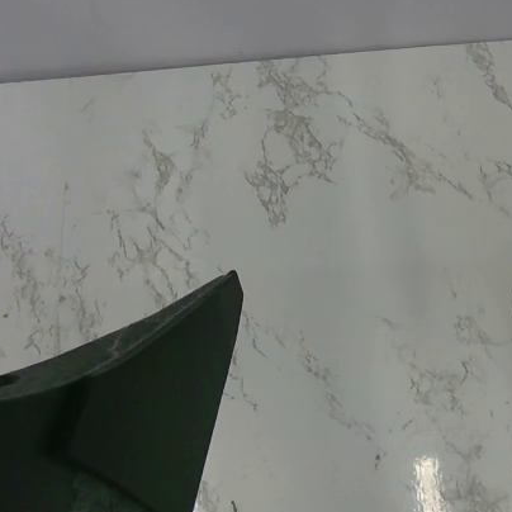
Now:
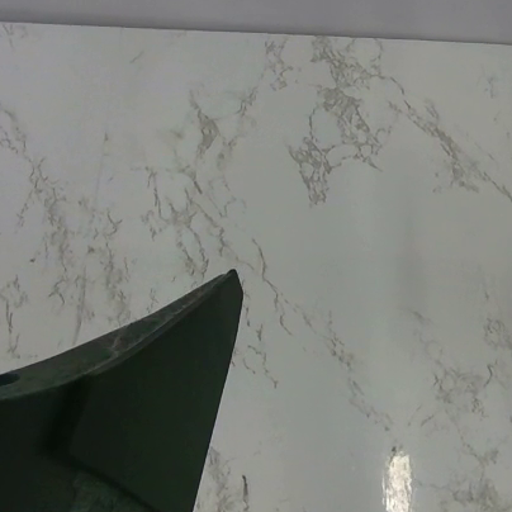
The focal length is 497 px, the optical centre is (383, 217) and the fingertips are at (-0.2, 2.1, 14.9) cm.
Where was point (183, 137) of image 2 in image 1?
[140, 176]
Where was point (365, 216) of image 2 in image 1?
[326, 230]
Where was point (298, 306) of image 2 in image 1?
[269, 327]
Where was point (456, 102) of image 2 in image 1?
[404, 107]
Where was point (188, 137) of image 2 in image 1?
[145, 176]
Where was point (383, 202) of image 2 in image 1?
[342, 214]
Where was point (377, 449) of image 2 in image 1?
[361, 459]
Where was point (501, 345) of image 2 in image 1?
[473, 341]
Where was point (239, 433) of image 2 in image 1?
[224, 459]
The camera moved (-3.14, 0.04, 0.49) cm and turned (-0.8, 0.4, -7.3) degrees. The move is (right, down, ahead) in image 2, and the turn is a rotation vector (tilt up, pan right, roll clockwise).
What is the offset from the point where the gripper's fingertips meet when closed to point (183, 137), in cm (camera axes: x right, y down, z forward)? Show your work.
Match in image 1: (140, 176)
Lens distortion: small
Without the rotation = (140, 176) rotated by (0.8, -0.4, 7.3) degrees = (143, 138)
Disparity in x = 143 - 183 = -40 px
Pixels from centre = 143 - 383 = -240 px
Depth = (focal length * move right - pixels from centre * move ahead) / disparity = (497 * (-3.14) - (-240) * 0.49) / (-40) = (-1560.58 - (-117.6)) / (-40) = -1442.98 / (-40) = 36.1 cm
Right of the camera: about -14.6 cm
Down from the camera: about -5.9 cm
From the fingertips = (right, down, depth) - fingertips = (-14.6, -5.9, 36.1) - (-0.2, 2.1, 14.9) = (-14.4, -8.0, 21.2) cm
If I closed now, would that point be between the fingertips? no
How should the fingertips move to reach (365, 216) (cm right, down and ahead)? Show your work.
Match in image 1: (326, 230)
Lens distortion: small
Without the rotation = (326, 230) rotated by (0.8, -0.4, 7.3) degrees = (322, 216)
Disparity in x = 322 - 365 = -43 px
Pixels from centre = 322 - 383 = -61 px
Depth = (focal length * move right - pixels from centre * move ahead) / disparity = (497 * (-3.14) - (-61) * 0.49) / (-43) = (-1560.58 - (-29.89)) / (-43) = -1530.69 / (-43) = 35.6 cm
Right of the camera = (x - centre x) * depth / focal length = (365 - 383) * 35.6 / 497 = -1.3 cm
Down from the camera = (y - centre y) * depth / focal length = (216 - 217) * 35.6 / 497 = -0.1 cm
From the fingertips = (right, down, depth) - fingertips = (-1.3, -0.1, 35.6) - (-0.2, 2.1, 14.9) = (-1.1, -2.2, 20.7) cm
If I closed now, would that point be between the fingertips? no
